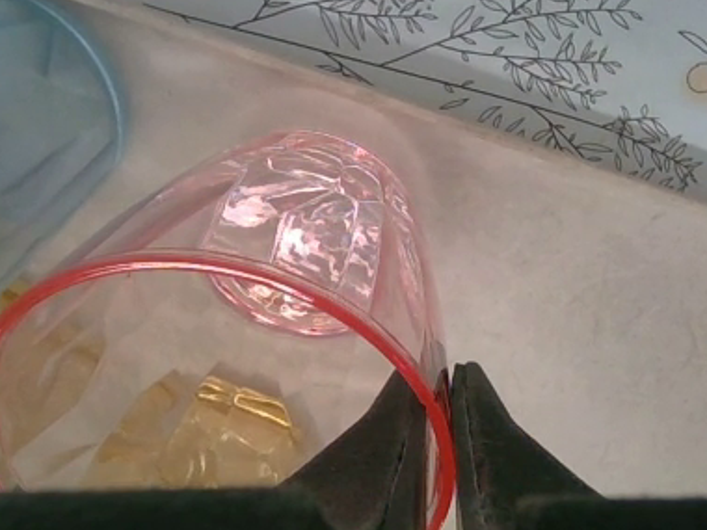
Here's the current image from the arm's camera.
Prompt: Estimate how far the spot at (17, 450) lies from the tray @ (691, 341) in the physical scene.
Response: 17.9 cm.

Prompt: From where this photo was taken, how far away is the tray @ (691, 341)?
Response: 21.2 cm.

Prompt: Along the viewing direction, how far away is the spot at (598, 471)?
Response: 24.0 cm.

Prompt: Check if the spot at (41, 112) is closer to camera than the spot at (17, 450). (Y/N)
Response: N.

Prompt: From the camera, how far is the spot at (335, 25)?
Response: 19.6 cm.

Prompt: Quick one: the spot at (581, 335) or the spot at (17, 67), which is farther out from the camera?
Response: The spot at (581, 335).

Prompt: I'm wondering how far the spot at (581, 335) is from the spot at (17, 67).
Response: 16.4 cm.

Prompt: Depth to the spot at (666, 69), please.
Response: 18.4 cm.

